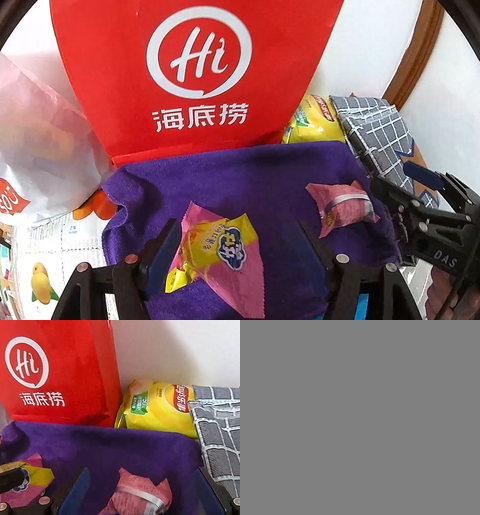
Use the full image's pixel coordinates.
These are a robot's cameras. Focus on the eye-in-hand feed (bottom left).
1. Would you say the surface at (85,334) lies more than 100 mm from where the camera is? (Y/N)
Y
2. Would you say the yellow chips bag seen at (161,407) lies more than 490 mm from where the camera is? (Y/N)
N
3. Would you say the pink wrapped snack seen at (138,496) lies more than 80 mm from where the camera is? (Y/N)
Y
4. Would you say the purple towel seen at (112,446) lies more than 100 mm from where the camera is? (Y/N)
Y
